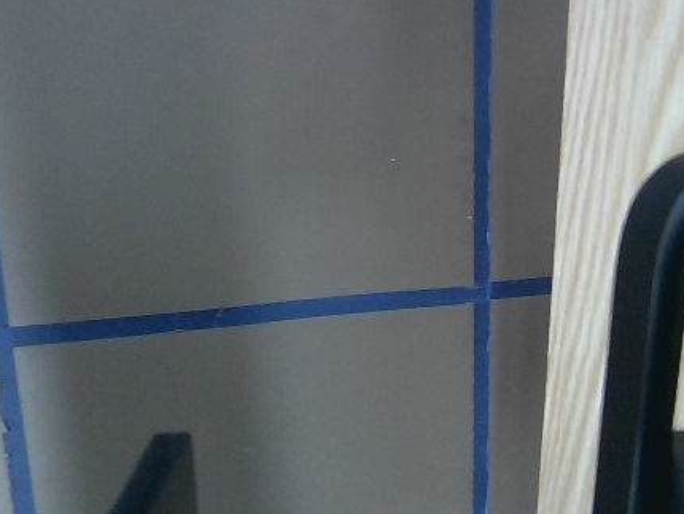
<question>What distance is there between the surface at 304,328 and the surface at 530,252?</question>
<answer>About 0.128 m.</answer>
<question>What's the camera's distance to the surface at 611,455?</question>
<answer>About 0.131 m.</answer>
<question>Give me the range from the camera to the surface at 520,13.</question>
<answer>About 0.373 m.</answer>
